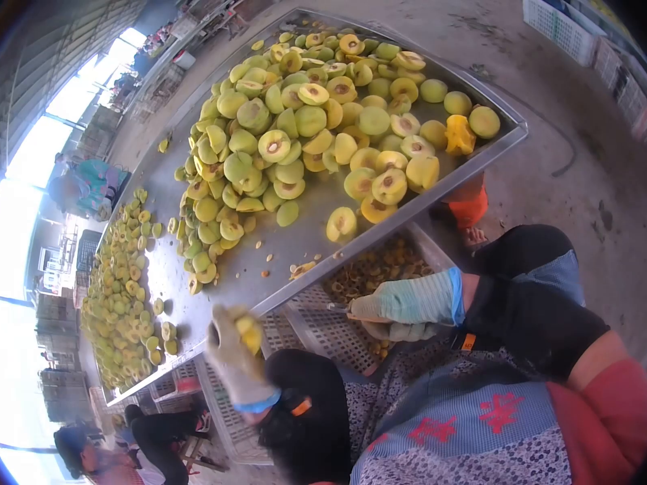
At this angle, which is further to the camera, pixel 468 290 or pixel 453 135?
pixel 453 135

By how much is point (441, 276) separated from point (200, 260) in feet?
1.816

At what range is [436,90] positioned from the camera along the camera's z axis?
396 mm

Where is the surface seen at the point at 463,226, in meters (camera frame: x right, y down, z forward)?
(0.426, -0.053, 0.676)

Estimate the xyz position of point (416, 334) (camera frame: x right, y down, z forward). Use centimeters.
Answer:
(11.2, 10.9, 27.0)

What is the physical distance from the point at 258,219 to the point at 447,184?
0.417 metres

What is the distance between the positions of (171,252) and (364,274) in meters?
0.681

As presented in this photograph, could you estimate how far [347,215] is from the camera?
1.356ft

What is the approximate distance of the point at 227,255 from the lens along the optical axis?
59.4 cm

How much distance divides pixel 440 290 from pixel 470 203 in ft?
1.303

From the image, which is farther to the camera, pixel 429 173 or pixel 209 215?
pixel 209 215

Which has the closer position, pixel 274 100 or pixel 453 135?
pixel 453 135

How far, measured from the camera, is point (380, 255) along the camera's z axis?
2.695ft

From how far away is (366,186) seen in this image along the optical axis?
1.342 feet

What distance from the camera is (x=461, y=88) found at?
37.8cm

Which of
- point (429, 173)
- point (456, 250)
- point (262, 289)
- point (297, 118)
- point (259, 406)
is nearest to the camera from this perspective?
point (259, 406)

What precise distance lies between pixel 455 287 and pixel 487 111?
12.89 inches

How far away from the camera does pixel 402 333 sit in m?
0.271

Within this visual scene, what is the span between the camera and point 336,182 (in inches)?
19.32

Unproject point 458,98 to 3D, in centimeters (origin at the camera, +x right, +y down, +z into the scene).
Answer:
(25.1, -27.5, 35.8)

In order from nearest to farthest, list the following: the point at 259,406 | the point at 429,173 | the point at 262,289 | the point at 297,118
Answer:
the point at 259,406 < the point at 429,173 < the point at 297,118 < the point at 262,289

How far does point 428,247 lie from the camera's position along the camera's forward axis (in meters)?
0.465

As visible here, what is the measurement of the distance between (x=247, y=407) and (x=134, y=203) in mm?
1254
